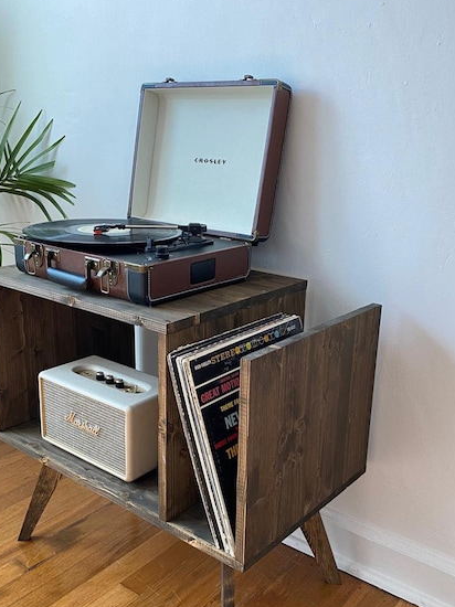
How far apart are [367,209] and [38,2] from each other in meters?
1.10

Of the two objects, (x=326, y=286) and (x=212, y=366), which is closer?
(x=212, y=366)

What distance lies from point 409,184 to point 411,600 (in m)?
0.88

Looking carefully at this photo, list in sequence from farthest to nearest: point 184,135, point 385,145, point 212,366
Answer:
point 184,135 > point 385,145 > point 212,366

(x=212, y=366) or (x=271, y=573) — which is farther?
(x=271, y=573)

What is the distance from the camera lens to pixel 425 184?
50.3 inches

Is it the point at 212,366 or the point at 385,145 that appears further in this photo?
the point at 385,145

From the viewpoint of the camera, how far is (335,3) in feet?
4.33

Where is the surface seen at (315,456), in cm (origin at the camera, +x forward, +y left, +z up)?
(123, -16, -29)

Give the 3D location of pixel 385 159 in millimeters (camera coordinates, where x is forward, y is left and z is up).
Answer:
(1315, -303, 274)

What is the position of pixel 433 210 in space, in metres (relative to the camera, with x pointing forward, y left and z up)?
(1.28, -0.38, 0.17)

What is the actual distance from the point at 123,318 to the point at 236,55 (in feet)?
2.21

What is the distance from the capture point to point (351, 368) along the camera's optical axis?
128cm

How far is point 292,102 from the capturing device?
142 cm

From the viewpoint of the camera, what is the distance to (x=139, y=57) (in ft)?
5.39

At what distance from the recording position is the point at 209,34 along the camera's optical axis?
4.96 feet

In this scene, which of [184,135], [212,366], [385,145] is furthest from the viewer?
[184,135]

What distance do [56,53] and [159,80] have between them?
1.26 feet

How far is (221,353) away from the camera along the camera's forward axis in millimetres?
1112

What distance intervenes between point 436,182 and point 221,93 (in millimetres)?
518

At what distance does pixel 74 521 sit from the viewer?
1.67 meters

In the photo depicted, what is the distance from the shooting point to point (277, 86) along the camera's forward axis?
1357mm

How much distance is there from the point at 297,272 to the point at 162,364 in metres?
0.48
